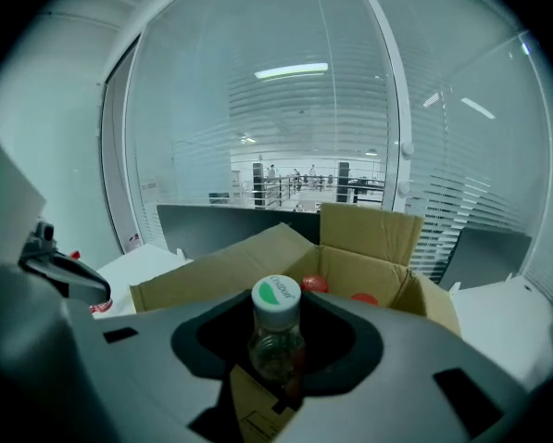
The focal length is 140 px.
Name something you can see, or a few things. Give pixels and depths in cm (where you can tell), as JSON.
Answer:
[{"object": "clear bottle", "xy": [275, 337]}, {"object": "box", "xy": [375, 259], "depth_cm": 21.1}]

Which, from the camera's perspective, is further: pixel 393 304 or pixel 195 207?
pixel 195 207

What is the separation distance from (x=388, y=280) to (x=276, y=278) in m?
0.232

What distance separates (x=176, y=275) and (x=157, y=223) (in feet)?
2.408

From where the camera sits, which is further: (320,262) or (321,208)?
(320,262)

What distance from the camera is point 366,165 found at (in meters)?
0.315

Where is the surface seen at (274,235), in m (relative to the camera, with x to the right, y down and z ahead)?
(-0.004, 0.029, 0.279)

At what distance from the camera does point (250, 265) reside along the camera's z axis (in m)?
0.199

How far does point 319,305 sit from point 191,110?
0.677 metres

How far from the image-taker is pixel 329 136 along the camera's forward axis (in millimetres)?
320

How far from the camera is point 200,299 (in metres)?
0.135

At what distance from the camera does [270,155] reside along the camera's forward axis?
0.388 m

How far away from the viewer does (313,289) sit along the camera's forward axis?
144 millimetres

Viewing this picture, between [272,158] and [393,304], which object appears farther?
[272,158]

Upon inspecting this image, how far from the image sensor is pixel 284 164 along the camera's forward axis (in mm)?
384

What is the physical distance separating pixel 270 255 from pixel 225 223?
25.4cm

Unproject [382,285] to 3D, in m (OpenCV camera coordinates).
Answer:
(0.195, 0.119, 0.209)

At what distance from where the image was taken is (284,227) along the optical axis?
0.314 m
